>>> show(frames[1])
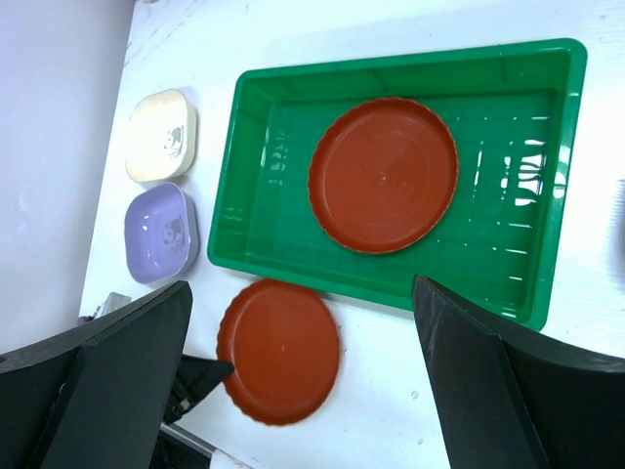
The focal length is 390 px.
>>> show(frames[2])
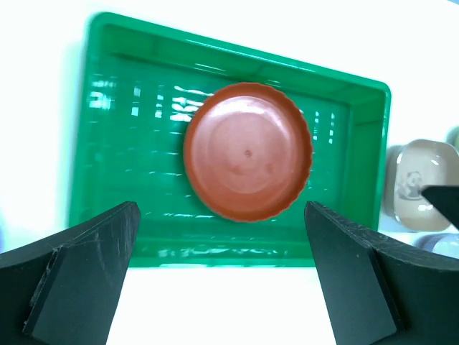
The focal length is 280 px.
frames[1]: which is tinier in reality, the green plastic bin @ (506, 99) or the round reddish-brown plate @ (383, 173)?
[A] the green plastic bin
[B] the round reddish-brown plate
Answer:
B
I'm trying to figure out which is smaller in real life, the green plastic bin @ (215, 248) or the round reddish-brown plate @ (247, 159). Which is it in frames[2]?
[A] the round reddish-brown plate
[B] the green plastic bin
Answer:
A
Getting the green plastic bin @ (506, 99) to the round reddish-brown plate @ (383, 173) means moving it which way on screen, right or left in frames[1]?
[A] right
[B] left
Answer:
B
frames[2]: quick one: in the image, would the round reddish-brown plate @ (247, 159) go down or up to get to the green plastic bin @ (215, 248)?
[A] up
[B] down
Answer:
B
